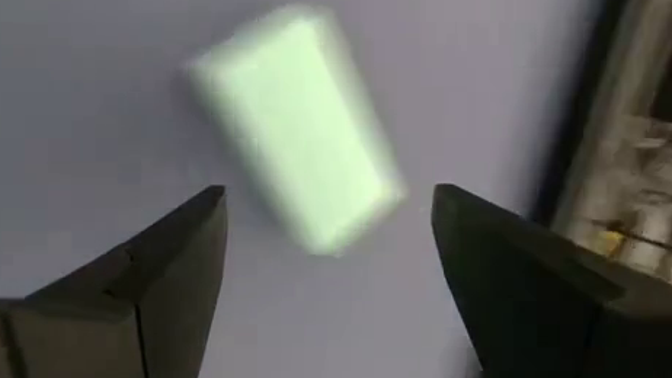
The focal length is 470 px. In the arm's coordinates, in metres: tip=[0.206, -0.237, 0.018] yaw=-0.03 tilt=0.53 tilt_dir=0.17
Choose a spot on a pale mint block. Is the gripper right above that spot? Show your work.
Pale mint block: pixel (296, 128)
Where the gripper would land: (319, 197)
Error right in the picture ≈ -0.007 m
Error up in the picture ≈ 0.018 m
Picture right, in the arm's axes = (cos(yaw), sin(yaw)) = (cos(-0.03), sin(-0.03)) = (1.000, -0.030)
Picture up, in the arm's axes = (-sin(yaw), cos(yaw)) = (0.030, 1.000)
Move = error right * picture right + error up * picture up = -0.007 * (1.000, -0.030) + 0.018 * (0.030, 1.000) = (-0.006, 0.018) m
Target = tip + move = (0.206, -0.237) + (-0.006, 0.018) = (0.200, -0.219) m
Distance to move = sqrt((-0.006)^2 + 0.018^2) = 0.019 m
Lined up (within 0.02 m)? 0.019 < 0.02, so yes
